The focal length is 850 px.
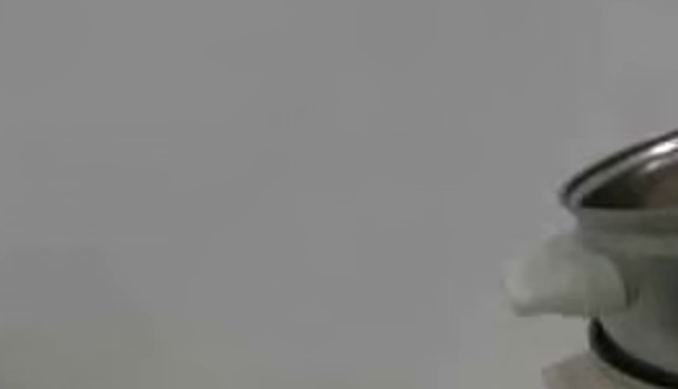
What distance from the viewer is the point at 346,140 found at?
69.0 centimetres

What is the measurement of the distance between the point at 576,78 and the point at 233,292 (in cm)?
32.7

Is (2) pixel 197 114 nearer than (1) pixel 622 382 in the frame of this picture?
No

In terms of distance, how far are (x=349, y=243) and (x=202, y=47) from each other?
19.6 centimetres

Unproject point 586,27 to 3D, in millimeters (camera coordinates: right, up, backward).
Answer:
(196, 131, -681)

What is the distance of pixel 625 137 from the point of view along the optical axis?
0.689 metres

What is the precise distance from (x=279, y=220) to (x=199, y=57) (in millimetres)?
144

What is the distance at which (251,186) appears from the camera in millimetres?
693

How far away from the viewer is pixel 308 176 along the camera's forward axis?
69.3 centimetres

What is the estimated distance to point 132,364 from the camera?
707 millimetres

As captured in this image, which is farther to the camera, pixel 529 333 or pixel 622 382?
pixel 529 333

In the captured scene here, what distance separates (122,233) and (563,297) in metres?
0.443

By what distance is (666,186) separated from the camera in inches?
18.28

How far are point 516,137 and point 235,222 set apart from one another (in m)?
0.238

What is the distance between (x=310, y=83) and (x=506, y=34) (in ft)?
0.525

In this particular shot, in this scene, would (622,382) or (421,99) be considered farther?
(421,99)

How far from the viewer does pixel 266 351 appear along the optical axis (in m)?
0.706

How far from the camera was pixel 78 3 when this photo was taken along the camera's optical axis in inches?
26.91

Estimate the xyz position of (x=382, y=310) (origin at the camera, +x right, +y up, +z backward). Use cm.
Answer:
(3.6, -9.7, -70.2)

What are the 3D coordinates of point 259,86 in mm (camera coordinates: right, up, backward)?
(-64, 85, -687)

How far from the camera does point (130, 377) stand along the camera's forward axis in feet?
2.323
